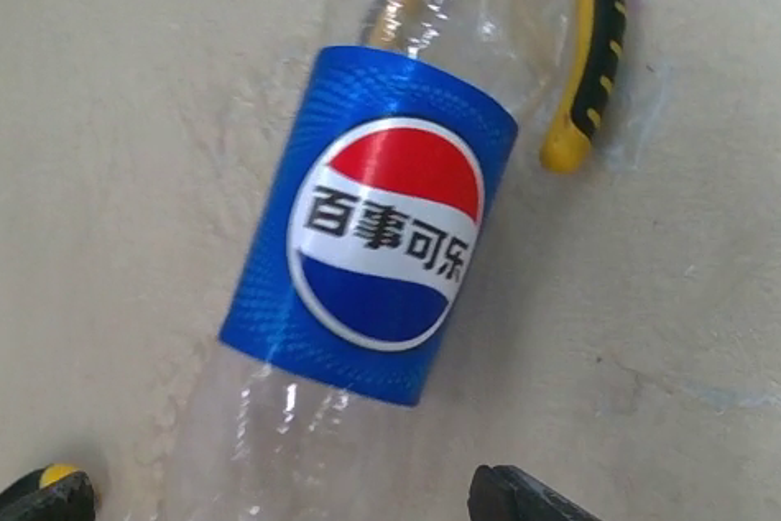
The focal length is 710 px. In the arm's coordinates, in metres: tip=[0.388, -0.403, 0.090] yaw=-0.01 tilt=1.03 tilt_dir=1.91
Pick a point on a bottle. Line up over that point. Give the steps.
Bottle: at (295, 434)
Where the gripper would land: (421, 469)
Gap right in the picture ≈ -0.013 m
Gap up in the picture ≈ 0.010 m
Picture right, in the arm's axes = (cos(yaw), sin(yaw)) = (cos(-0.01), sin(-0.01)) = (1.000, -0.010)
Picture up, in the arm's axes = (-sin(yaw), cos(yaw)) = (0.010, 1.000)
Move = gap right × picture right + gap up × picture up = -0.013 × (1.000, -0.010) + 0.010 × (0.010, 1.000) = (-0.013, 0.010) m
Goal = tip + move = (0.388, -0.403) + (-0.013, 0.010) = (0.375, -0.393) m
Length of the move = √((-0.013)² + 0.010²) = 0.016 m
Lined up before the move (within 0.02 m)? 0.016 < 0.02, so yes
